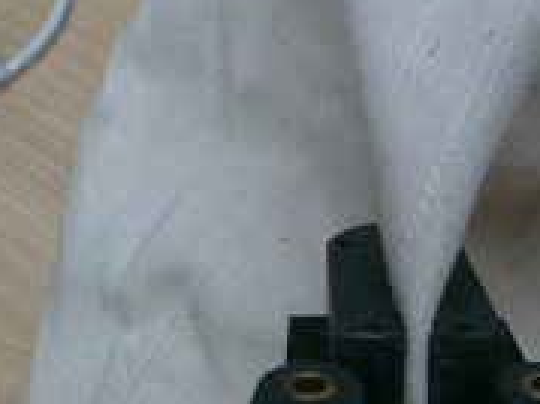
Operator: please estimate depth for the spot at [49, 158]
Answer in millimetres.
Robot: Close to 271mm.
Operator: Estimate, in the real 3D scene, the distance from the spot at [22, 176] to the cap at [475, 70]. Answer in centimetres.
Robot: Around 21.7cm, point to point.
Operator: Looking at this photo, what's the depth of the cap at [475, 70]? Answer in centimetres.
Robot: Roughly 9.0cm from the viewpoint.
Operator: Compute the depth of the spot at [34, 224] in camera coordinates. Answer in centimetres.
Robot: The camera is 25.4cm from the spot at [34, 224].
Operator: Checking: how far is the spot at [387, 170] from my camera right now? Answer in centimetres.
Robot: 8.9cm, roughly.
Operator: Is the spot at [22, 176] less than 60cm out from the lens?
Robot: Yes.
